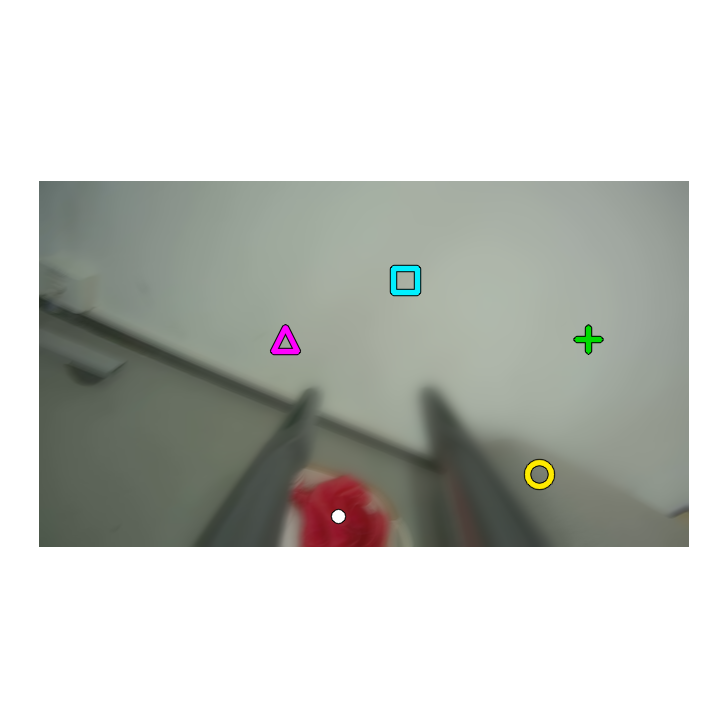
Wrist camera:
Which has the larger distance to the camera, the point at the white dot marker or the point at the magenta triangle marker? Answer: point at the magenta triangle marker
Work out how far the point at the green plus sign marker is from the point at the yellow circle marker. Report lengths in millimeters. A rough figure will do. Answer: 364
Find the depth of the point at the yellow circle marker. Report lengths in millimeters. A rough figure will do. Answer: 540
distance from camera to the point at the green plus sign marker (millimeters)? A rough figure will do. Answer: 607
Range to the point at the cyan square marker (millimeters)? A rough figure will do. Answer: 533
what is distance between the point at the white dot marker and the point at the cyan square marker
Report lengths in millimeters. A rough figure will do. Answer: 484
